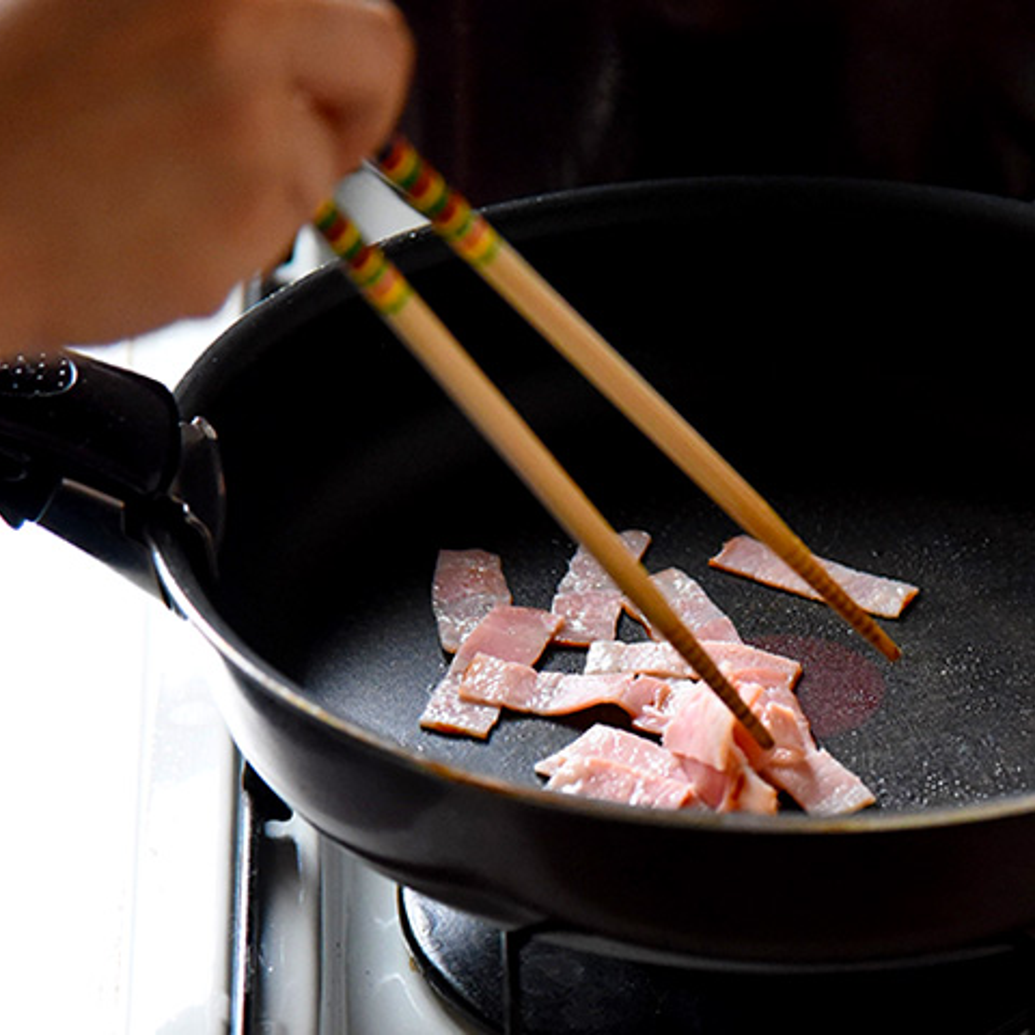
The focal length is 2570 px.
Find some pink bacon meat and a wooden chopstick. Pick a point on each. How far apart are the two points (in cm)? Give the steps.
Pink bacon meat: at (553, 688), depth ≈ 59.0 cm
Wooden chopstick: at (518, 445), depth ≈ 51.3 cm
Gap across the image ≈ 5.4 cm
Depth gap = 59.0 - 51.3 = 7.7 cm
Distance = √(gap across the image² + depth gap²) = √(5.4² + 7.7²) = 9.4 cm
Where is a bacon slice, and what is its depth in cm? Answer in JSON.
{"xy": [680, 667], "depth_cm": 59.4}
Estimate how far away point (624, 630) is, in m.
0.618
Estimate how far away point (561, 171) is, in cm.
68.6
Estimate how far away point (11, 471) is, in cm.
51.5
